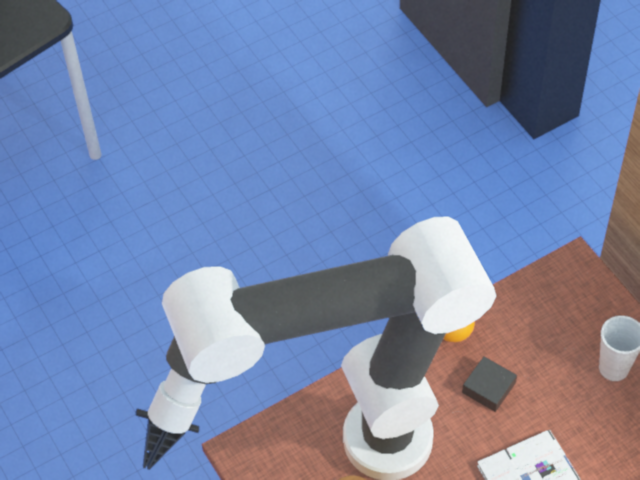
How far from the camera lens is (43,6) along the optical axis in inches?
124.11

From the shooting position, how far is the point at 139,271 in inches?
130.67

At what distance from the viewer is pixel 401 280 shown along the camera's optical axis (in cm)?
194.8

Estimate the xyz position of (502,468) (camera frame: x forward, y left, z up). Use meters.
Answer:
(2.287, -0.281, -0.352)

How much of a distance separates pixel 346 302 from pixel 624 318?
581 millimetres

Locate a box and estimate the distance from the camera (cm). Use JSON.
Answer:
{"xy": [489, 384], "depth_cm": 235.3}

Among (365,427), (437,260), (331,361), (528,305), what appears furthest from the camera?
(331,361)

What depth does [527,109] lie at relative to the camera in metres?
3.448

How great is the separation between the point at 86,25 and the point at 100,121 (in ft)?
1.035

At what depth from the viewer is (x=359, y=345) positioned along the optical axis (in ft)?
7.122

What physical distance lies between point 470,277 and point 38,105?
6.312ft

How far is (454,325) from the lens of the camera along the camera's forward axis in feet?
6.517

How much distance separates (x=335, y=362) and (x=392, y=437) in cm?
94.4

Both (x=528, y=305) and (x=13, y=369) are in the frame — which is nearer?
(x=528, y=305)

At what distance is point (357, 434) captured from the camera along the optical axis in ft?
7.556

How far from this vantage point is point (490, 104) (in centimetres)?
354.9

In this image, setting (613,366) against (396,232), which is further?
(396,232)

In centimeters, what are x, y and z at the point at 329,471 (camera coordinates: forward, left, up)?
(230.7, -1.5, -35.9)
